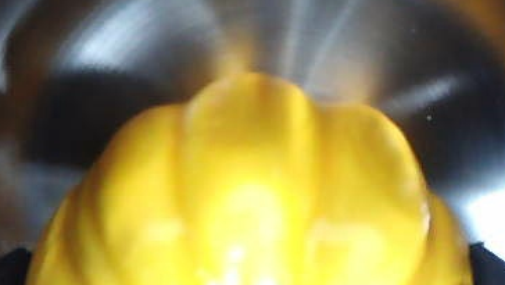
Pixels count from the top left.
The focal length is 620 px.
end effector tip to the yellow pumpkin at pixel <251, 203> distance: 4.0 centimeters.
